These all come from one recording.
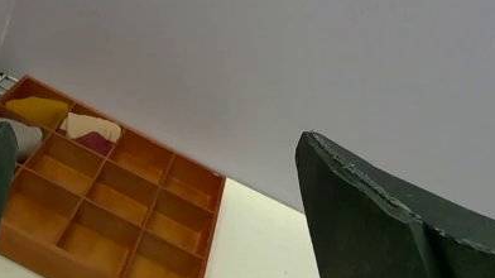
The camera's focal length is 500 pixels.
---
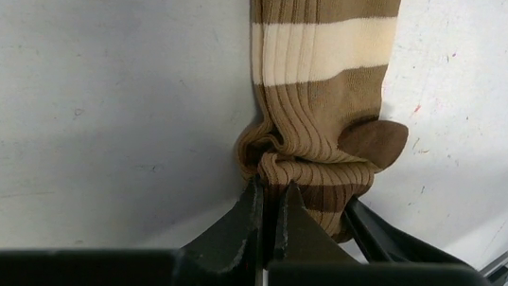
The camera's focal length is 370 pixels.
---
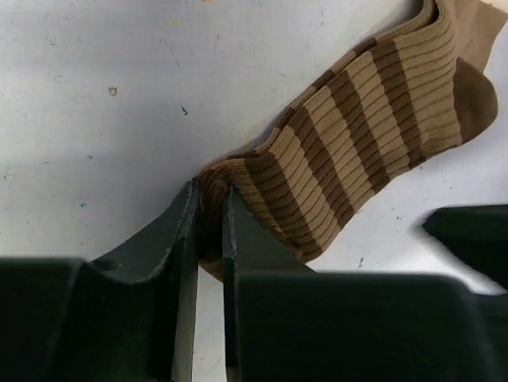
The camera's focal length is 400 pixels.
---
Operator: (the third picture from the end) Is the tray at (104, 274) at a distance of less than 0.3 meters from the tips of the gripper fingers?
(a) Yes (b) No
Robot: (b) No
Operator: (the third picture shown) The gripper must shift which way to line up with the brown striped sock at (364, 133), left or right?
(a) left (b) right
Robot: (b) right
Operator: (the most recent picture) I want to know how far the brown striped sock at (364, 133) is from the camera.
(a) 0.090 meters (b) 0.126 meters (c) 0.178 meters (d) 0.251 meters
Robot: (c) 0.178 meters
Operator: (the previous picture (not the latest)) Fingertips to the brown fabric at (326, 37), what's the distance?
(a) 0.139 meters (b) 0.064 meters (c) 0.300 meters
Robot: (b) 0.064 meters
